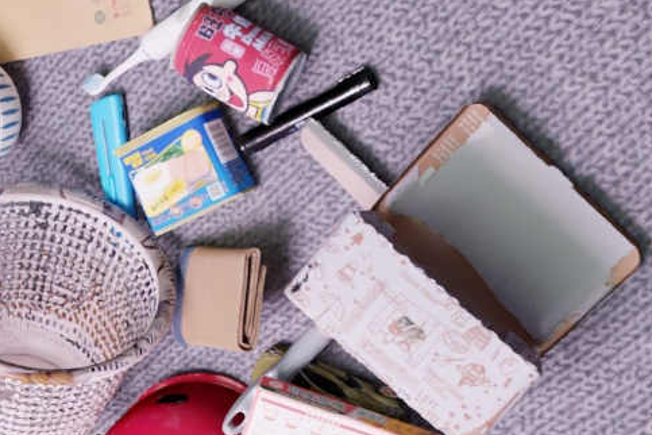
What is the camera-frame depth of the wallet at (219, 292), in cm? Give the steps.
Edge pixels: (220, 247), (220, 349)
Actual size across the view ~ 8.7 cm
Size in pixels = 349 - 247 = 102 px
Focal length ~ 1240 px
Depth = focal length * actual size / size in pixels = 1240 * 8.7 / 102 = 105.8 cm
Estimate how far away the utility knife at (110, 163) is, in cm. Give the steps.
Edge pixels: (110, 92), (126, 213)
Actual size across the view ~ 11.2 cm
Size in pixels = sqrt((126 - 110)**2 + (213 - 92)**2) = 122 px
Depth = focal length * actual size / size in pixels = 1240 * 11.2 / 122 = 113.8 cm
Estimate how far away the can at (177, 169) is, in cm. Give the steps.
Edge pixels: (135, 193), (237, 145)
Actual size across the view ~ 9.8 cm
Size in pixels = sqrt((237 - 135)**2 + (193 - 145)**2) = 113 px
Depth = focal length * actual size / size in pixels = 1240 * 9.8 / 113 = 107.5 cm
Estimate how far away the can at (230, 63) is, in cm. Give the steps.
Edge pixels: (182, 32), (287, 91)
Actual size across the view ~ 9.7 cm
Size in pixels = sqrt((287 - 182)**2 + (91 - 32)**2) = 120 px
Depth = focal length * actual size / size in pixels = 1240 * 9.7 / 120 = 100.2 cm
